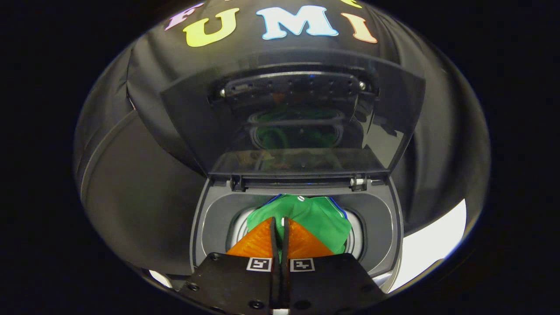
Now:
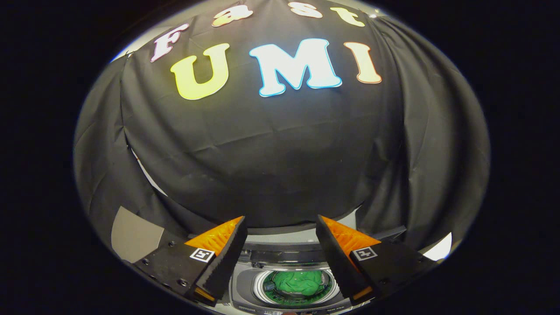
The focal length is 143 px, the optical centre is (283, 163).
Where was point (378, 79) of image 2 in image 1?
[373, 40]
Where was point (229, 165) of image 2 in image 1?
hidden
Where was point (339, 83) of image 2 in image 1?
[336, 33]
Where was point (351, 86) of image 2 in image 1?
[347, 39]
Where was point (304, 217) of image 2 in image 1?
hidden
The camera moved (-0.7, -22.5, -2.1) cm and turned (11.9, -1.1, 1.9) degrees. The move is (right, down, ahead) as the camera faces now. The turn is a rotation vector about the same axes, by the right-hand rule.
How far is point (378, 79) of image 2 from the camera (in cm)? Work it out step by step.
Match in image 1: (373, 40)
Lens distortion: too large to triangulate
Estimated depth ≈ 49.5 cm
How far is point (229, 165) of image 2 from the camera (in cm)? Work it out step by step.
Match in image 1: hidden, so can't triangulate
Estimated depth ≈ 69.4 cm
